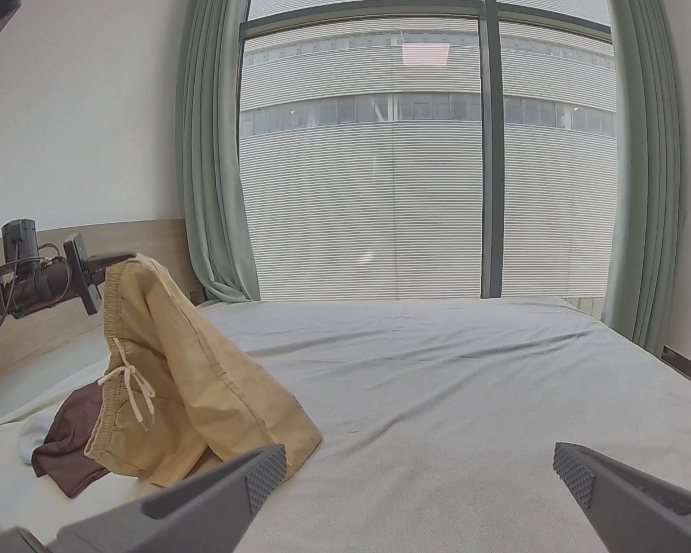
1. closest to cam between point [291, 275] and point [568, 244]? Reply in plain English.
Closer: point [568, 244]
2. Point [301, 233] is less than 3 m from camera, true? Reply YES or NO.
YES.
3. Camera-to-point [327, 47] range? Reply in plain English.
The camera is 1.45 m from point [327, 47].
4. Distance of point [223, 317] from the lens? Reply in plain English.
Its depth is about 1.36 m.
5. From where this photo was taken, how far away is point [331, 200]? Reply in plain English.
1.58 m.
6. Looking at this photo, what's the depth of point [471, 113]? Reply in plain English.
1.35 m.
